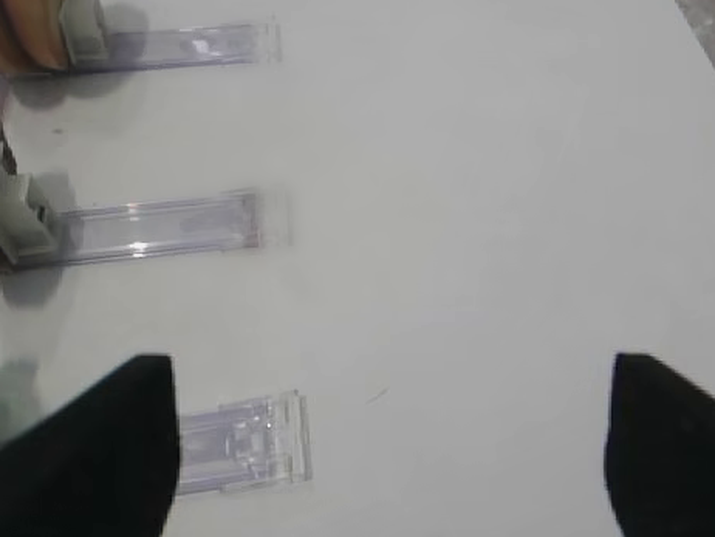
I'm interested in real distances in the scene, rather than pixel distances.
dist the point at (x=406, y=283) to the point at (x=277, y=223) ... 0.079 m
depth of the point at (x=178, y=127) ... 0.452 m
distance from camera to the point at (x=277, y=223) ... 0.409 m
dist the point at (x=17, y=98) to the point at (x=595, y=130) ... 0.348 m
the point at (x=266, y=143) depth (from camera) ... 0.443 m
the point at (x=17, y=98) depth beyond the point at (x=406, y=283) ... 0.083 m
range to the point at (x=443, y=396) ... 0.352 m
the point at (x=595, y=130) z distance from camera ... 0.440 m
